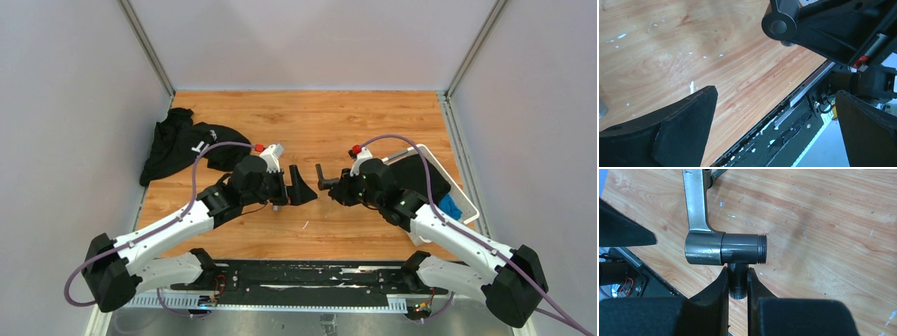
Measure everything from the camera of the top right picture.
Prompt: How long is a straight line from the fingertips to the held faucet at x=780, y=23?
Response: 2.2 inches

